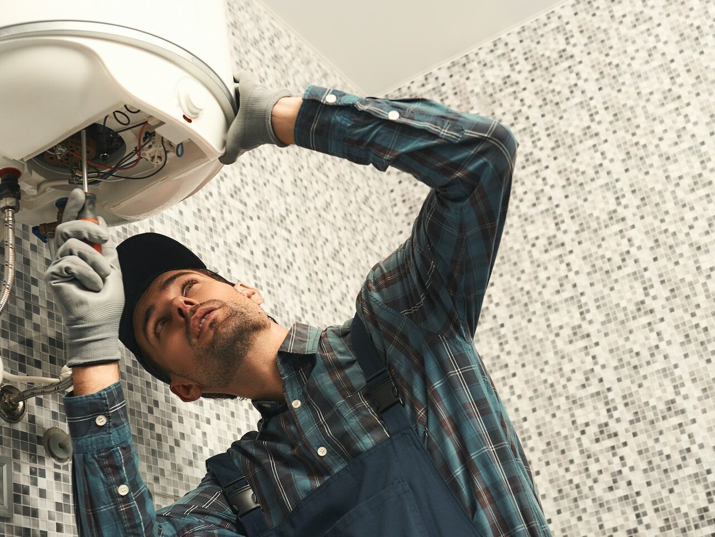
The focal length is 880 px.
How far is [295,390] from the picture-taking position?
1.23 m

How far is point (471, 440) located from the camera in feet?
3.76

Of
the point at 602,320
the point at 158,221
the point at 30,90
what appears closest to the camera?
the point at 30,90

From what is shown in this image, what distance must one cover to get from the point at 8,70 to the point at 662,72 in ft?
5.46

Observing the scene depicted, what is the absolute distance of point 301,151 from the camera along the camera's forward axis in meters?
2.22

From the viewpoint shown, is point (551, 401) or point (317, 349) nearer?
point (317, 349)

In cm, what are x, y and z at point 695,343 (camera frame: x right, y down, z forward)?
(75, 17, 193)

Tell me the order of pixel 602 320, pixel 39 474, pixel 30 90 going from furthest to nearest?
pixel 602 320
pixel 39 474
pixel 30 90

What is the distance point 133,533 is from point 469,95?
1.71m

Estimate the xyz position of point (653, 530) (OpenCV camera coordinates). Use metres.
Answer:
(0.64, 0.56, 1.87)

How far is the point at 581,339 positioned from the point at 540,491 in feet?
1.20

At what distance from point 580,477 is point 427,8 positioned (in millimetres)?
1261

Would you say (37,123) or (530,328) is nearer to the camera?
(37,123)

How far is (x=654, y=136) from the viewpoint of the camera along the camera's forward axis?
2.13 meters

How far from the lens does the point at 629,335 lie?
2007mm

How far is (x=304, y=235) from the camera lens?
2.08 meters

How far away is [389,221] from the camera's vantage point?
2485 mm

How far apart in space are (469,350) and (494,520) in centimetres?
23

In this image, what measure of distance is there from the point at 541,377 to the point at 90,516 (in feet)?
4.26

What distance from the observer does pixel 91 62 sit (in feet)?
3.24

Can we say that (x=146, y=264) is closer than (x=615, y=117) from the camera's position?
Yes

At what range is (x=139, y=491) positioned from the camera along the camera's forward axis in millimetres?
1049

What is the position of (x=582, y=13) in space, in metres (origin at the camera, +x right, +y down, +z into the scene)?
(0.60, -0.68, 2.32)
